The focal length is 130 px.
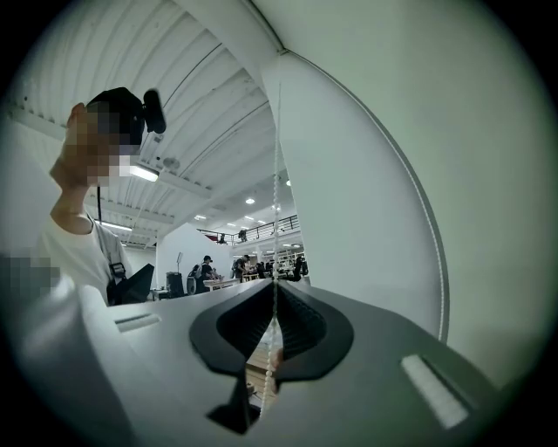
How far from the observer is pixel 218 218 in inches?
175.40

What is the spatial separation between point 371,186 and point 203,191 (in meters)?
2.553

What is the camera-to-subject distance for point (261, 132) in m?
1.392

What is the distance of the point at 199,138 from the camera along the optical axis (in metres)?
1.277

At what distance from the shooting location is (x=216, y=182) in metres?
2.172

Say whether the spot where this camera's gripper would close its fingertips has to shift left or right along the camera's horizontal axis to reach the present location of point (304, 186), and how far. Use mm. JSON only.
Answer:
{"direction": "right", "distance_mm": 55}

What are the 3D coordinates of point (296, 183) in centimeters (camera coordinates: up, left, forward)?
(6.8, -3.6, 23.7)

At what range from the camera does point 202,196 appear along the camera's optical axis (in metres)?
2.184

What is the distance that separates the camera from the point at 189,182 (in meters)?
1.933

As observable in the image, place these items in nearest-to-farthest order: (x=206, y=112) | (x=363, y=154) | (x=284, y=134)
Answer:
1. (x=363, y=154)
2. (x=284, y=134)
3. (x=206, y=112)

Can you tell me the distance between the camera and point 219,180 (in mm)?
2118

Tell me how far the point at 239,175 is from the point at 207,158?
0.546m

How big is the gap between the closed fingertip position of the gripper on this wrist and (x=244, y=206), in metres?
4.358

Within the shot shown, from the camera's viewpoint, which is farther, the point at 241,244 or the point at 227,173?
the point at 241,244

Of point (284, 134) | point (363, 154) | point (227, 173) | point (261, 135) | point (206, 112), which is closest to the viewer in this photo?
point (363, 154)

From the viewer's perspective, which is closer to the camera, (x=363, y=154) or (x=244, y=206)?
(x=363, y=154)

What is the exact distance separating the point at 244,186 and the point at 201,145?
2.758 ft

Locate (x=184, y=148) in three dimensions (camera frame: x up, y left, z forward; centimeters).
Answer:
(91.1, 118.3, 134.4)

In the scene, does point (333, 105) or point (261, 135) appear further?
point (261, 135)

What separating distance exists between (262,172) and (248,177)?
26.3 centimetres

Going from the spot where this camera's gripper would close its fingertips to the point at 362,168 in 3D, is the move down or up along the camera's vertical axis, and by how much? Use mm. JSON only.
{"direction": "up", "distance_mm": 138}

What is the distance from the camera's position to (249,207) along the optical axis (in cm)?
427.4

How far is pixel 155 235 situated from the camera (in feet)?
11.092

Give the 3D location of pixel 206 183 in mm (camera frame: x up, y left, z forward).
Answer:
(653, 1265, 2126)

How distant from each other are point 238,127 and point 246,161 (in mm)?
596

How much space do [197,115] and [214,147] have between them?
470 mm

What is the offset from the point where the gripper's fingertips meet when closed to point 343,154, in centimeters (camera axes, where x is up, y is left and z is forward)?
(16.7, -12.2, 9.4)
